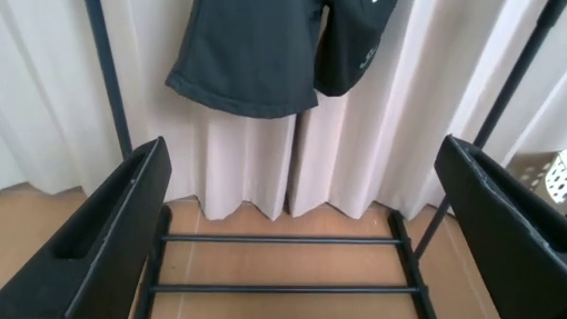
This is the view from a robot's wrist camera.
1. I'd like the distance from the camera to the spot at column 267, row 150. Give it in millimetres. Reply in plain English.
The camera is 1022 mm from the spot at column 267, row 150.
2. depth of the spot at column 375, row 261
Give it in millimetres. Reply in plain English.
It's about 1105 mm away.
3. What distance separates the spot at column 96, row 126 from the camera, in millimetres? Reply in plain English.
Looks like 986 mm.
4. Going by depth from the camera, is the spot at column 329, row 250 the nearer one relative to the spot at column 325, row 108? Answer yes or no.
No
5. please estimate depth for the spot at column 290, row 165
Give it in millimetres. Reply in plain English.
Around 1040 mm.
